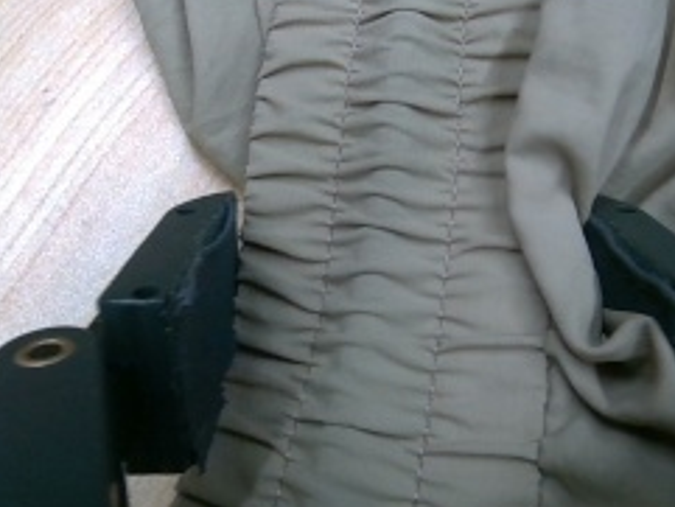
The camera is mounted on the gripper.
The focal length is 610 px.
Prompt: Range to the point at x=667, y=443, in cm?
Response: ~7.8 centimetres

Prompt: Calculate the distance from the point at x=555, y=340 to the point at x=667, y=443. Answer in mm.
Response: ~20 millimetres

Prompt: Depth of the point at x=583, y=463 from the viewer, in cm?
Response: ~8.4 centimetres

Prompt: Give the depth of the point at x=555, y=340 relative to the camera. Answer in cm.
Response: ~8.9 centimetres

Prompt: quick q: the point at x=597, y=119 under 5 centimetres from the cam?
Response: no

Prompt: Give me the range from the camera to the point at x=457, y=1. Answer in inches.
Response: ~4.3 inches

